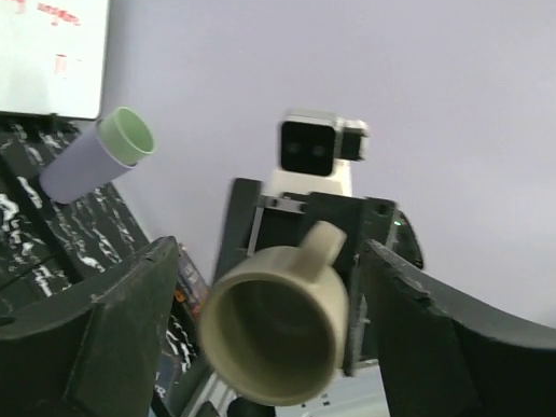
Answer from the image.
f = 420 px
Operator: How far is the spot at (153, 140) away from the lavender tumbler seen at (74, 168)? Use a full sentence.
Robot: The estimated distance from the lavender tumbler seen at (74, 168) to the spot at (153, 140) is 11.8 centimeters.
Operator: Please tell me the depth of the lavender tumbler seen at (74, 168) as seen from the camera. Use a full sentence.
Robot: From the look of it, the lavender tumbler seen at (74, 168) is 59.0 centimeters from the camera.
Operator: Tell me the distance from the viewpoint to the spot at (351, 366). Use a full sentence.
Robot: From the lens, the spot at (351, 366) is about 19.0 centimeters away.
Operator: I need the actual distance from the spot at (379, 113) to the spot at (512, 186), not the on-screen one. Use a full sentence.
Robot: Between the spot at (379, 113) and the spot at (512, 186), the distance is 27.4 centimeters.
